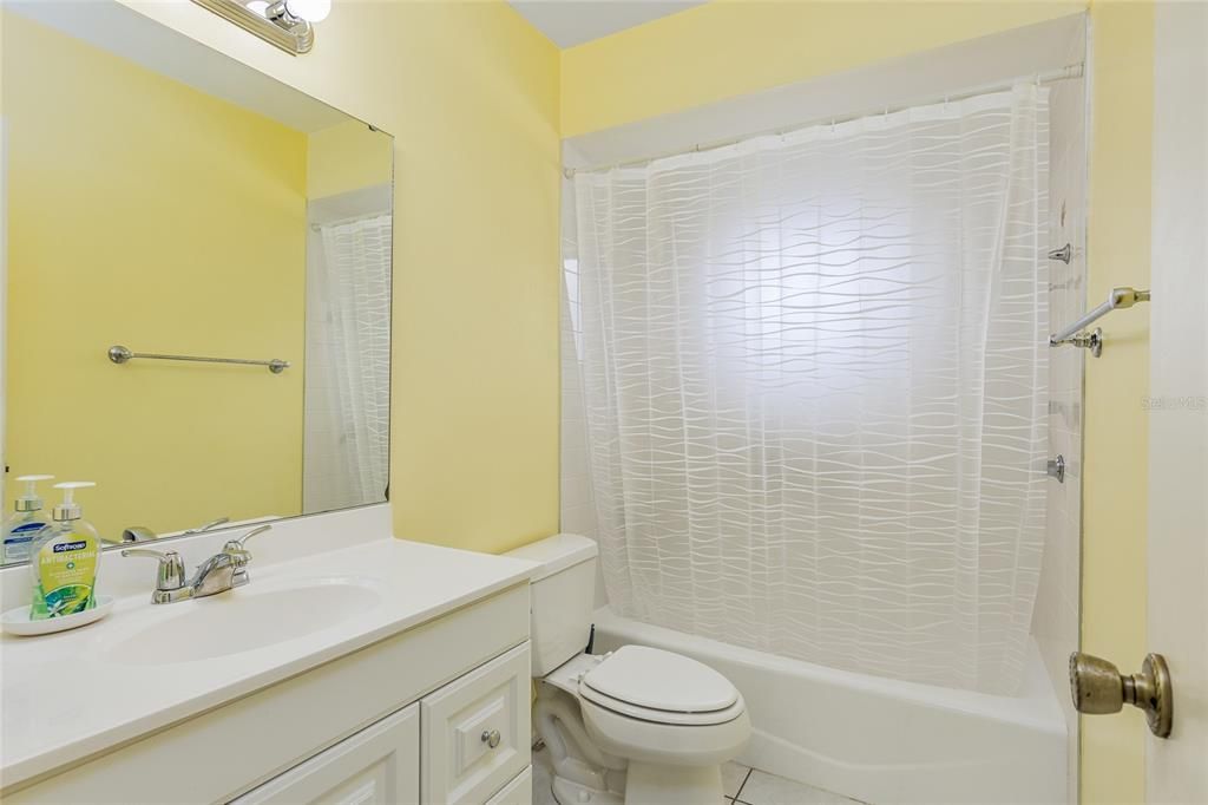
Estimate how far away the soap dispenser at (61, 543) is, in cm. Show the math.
Edges: (69, 481), (63, 616)
Real span ≈ 20.2 cm
Apparent span = √((69 - 63)² + (616 - 481)²) = 135 px
Focal length ≈ 600 px
Distance = focal length × real span / apparent span = 600 × 20.2 / 135 = 89.8 cm
